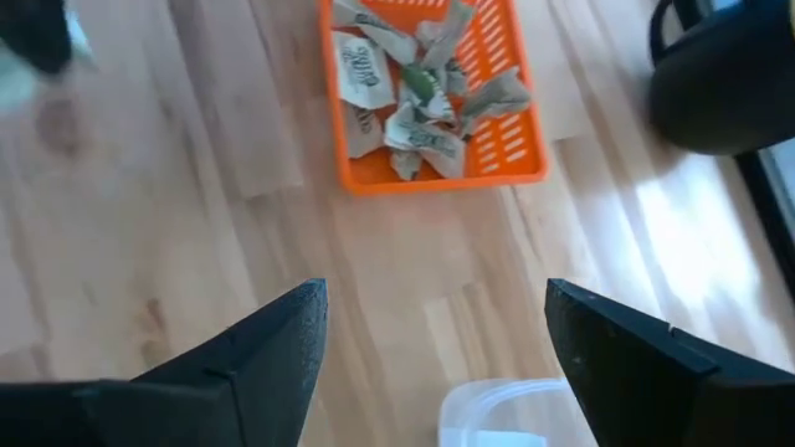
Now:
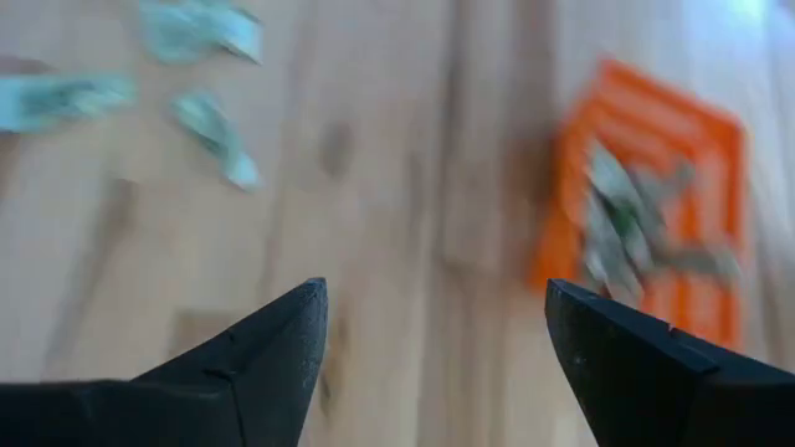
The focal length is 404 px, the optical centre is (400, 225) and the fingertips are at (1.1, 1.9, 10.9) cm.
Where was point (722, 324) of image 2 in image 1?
[532, 152]
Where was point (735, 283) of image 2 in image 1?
[532, 105]
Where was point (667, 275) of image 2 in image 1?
[476, 119]
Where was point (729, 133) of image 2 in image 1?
out of view
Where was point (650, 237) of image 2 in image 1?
[449, 89]
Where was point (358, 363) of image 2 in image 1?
[186, 336]
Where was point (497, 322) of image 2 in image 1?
[325, 239]
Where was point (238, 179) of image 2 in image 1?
out of view
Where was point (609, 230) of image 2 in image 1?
[408, 100]
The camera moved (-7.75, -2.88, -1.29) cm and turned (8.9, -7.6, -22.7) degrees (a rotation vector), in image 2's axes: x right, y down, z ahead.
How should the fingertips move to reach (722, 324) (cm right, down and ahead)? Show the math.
Same point in image 1: (532, 152)
Lens distortion: small
With the camera's turn undone = (532, 152) rotated by (-8.9, 7.6, 22.7) degrees = (599, 282)
Shift in x = 599 - 722 = -123 px
Pixels from centre = 599 - 400 = 199 px
Depth = (focal length * move right - pixels from centre * move ahead) / shift = (404 * (-7.75) - 199 * (-1.29)) / (-123) = (-3131 - (-256.71)) / (-123) = -2874.29 / (-123) = 23.4 cm
Right of the camera ~ 18.9 cm
Down from the camera ~ 5.8 cm
From the fingertips = (right, down, depth) - fingertips = (18.9, 5.8, 23.4) - (1.1, 1.9, 10.9) = (17.8, 3.9, 12.5) cm
Between the fingers? no
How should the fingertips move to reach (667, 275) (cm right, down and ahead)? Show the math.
Same point in image 1: (476, 119)
Lens distortion: small
With the camera's turn undone = (476, 119) rotated by (-8.9, 7.6, 22.7) degrees = (553, 228)
Shift in x = 553 - 667 = -114 px
Pixels from centre = 553 - 400 = 153 px
Depth = (focal length * move right - pixels from centre * move ahead) / shift = (404 * (-7.75) - 153 * (-1.29)) / (-114) = (-3131 - (-197.37)) / (-114) = -2933.63 / (-114) = 25.7 cm
Right of the camera ~ 17.2 cm
Down from the camera ~ 3.2 cm
From the fingertips = (right, down, depth) - fingertips = (17.2, 3.2, 25.7) - (1.1, 1.9, 10.9) = (16.1, 1.3, 14.8) cm
Between the fingers? no
